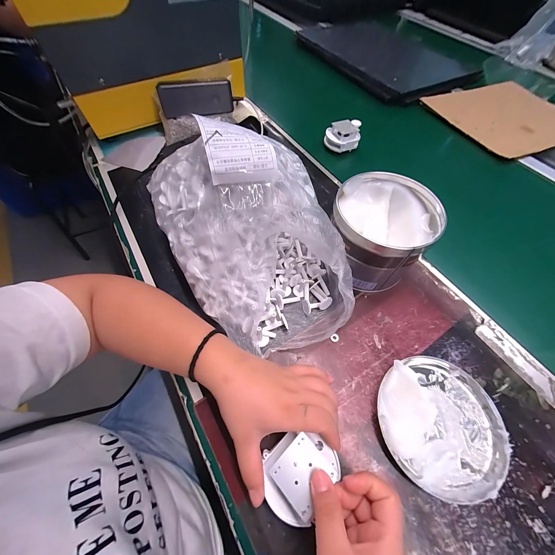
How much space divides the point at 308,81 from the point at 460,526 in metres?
1.440

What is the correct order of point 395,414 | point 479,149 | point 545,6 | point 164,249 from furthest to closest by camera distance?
1. point 545,6
2. point 479,149
3. point 164,249
4. point 395,414

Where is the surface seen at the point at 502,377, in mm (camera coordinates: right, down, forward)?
(271, 121, 286)

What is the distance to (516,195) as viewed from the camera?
575 millimetres

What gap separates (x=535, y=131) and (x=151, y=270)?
0.931 metres

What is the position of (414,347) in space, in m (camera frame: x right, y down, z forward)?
(0.174, 0.088, 0.302)

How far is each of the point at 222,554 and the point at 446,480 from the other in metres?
0.323

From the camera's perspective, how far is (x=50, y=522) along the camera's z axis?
16.4cm

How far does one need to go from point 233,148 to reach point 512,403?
16.60 inches

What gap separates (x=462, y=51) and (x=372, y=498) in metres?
1.489

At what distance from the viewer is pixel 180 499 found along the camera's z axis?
0.296m

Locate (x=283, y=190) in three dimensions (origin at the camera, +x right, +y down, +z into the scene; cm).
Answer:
(0.7, -10.1, 27.6)

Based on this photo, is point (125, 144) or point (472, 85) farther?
point (472, 85)

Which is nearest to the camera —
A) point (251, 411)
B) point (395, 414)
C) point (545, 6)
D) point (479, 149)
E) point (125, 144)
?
point (251, 411)

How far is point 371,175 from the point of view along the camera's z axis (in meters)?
0.315

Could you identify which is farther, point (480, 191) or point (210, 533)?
point (480, 191)

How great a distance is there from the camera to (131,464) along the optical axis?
0.233m

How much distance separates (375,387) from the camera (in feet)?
0.906

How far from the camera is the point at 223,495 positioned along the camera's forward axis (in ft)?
0.739

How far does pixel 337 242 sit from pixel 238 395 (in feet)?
0.602

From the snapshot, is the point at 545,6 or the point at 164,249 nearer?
the point at 164,249

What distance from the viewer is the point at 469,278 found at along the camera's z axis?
2.535 feet

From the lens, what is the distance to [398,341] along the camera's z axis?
30.5 centimetres
